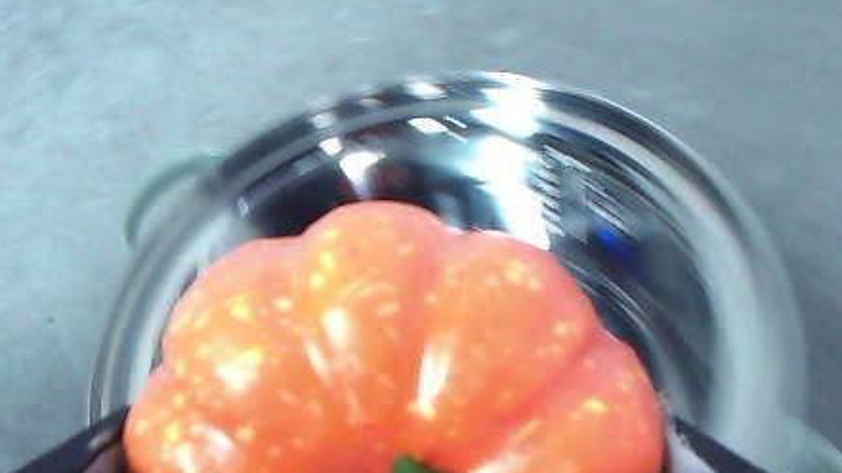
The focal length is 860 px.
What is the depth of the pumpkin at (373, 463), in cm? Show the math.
Actual size: about 6.3 cm
Endpoints: (128, 463), (661, 463)
Size in pixels = 661 - 128 = 533 px
Depth = focal length * actual size / size in pixels = 860 * 6.3 / 533 = 10.2 cm
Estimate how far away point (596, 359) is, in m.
0.108
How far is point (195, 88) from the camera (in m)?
0.606
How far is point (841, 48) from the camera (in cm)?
50.2
